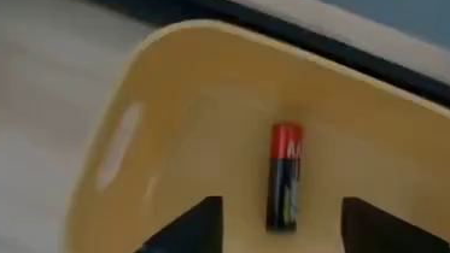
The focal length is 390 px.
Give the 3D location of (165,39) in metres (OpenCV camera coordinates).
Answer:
(-0.019, -0.029, 0.132)

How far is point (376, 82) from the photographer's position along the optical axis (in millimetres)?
132

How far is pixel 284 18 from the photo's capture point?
7.24 inches

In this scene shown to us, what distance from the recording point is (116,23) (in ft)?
0.651

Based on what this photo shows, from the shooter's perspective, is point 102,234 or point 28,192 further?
point 28,192

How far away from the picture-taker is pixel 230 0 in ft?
0.608

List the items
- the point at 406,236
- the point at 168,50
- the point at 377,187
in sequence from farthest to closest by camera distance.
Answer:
the point at 377,187 > the point at 168,50 > the point at 406,236

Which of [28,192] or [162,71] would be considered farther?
[28,192]

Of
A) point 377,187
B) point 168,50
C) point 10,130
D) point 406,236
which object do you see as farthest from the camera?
point 10,130

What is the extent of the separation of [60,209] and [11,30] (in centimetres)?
9.3

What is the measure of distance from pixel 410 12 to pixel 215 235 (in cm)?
18.0

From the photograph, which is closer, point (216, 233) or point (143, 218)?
point (216, 233)

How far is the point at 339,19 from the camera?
0.607ft

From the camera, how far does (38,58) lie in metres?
0.200

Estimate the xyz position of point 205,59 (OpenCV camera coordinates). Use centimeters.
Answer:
(-0.7, -2.6, 15.7)

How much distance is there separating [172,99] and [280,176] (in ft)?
0.194

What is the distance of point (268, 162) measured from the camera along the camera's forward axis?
18.5 cm

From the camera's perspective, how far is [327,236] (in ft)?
0.584

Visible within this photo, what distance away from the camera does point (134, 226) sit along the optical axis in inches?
7.05

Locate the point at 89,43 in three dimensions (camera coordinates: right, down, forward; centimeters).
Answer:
(-6.7, -4.1, 19.9)

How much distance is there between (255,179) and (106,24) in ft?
0.346

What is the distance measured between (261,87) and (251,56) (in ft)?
0.094

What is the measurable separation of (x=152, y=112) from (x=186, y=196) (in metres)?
0.045
